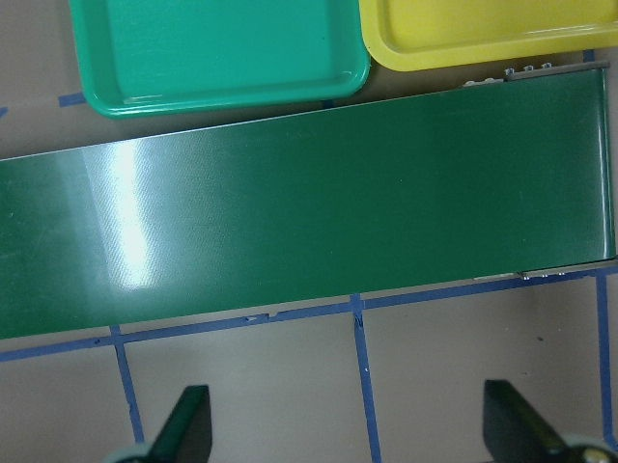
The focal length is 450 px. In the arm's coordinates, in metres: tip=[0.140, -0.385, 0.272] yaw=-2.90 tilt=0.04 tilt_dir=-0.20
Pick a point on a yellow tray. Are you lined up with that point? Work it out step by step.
Yellow tray: at (408, 34)
Spot straight below the gripper: (334, 277)
Gap right in the picture: about 0.071 m
Gap up in the picture: about 0.209 m
Picture right, in the arm's axes = (cos(yaw), sin(yaw)) = (cos(-2.90), sin(-2.90)) = (-0.971, -0.239)
Picture up, in the arm's axes = (-sin(yaw), cos(yaw)) = (0.239, -0.971)
Move = gap right * picture right + gap up * picture up = 0.071 * (-0.971, -0.239) + 0.209 * (0.239, -0.971) = (-0.019, -0.220) m
New position = tip + move = (0.140, -0.385) + (-0.019, -0.220) = (0.121, -0.605) m
Length of the move = sqrt((-0.019)^2 + (-0.220)^2) = 0.221 m
Lined up (within 0.02 m)? 0.221 >= 0.02, so no
